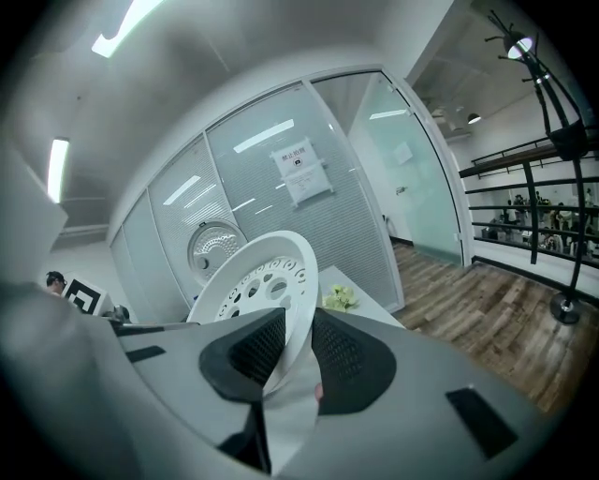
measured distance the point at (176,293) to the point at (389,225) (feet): 11.9
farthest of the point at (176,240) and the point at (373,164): point at (373,164)
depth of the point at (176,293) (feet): 4.5
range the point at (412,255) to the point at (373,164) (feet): 5.2
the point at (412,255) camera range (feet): 5.9
